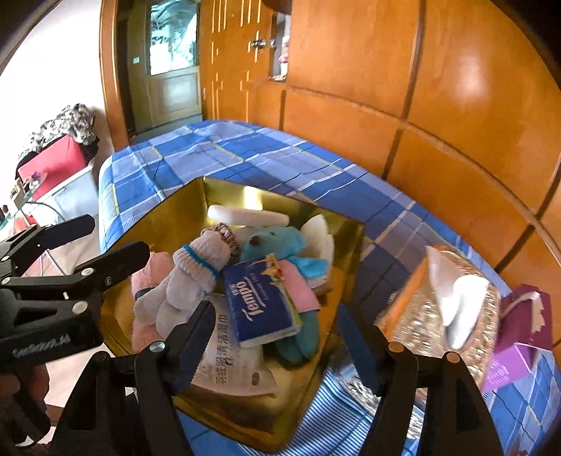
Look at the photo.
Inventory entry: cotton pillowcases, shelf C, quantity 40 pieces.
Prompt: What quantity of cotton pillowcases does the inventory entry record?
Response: 40 pieces

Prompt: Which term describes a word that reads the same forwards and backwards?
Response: A palindrome

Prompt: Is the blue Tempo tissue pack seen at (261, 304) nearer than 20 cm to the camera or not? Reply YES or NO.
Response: YES.

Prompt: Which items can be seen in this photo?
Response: In view are an olive bin holding soft toys and a blue packet, a patterned box with a white tissue, a purple object, a blue checked cloth, wooden panels and black gripper parts.

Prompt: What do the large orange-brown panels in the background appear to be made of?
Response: They appear to be made of wood.

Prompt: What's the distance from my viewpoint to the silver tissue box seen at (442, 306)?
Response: 11.1 cm.

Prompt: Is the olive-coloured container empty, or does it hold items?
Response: It holds several items.

